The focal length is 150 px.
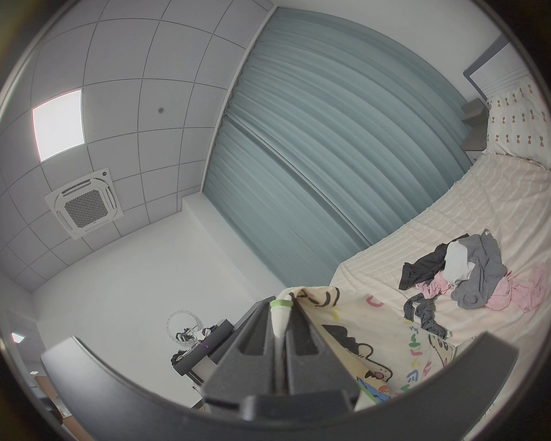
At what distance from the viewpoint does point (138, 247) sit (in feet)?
6.641

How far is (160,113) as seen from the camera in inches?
47.19

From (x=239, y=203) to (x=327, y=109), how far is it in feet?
5.914

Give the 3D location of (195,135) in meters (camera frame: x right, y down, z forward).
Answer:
(-1.158, -1.240, 1.809)

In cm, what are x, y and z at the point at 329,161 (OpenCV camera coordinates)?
(54.0, -59.1, 136.7)

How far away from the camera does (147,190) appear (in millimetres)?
1831

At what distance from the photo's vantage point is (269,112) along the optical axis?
58.17 inches

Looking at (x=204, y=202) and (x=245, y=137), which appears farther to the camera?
(x=204, y=202)

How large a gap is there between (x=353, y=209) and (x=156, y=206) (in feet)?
9.961

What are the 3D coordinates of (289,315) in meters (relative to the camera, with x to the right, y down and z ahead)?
(0.008, 0.051, 0.072)

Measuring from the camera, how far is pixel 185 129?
1629 mm

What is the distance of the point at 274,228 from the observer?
2.145 m

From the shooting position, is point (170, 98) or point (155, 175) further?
point (155, 175)

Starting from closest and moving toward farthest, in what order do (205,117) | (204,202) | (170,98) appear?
1. (170,98)
2. (205,117)
3. (204,202)

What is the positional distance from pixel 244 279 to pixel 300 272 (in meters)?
0.933

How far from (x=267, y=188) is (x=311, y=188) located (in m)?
0.601

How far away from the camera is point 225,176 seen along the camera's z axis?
231.3 centimetres

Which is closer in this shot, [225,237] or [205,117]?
[205,117]

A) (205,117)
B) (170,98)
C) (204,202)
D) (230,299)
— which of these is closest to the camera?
(170,98)

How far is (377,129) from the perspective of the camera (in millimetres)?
1000

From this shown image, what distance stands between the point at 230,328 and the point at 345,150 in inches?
100.48

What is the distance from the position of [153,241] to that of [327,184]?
2.951 meters

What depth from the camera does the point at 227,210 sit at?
8.669 ft
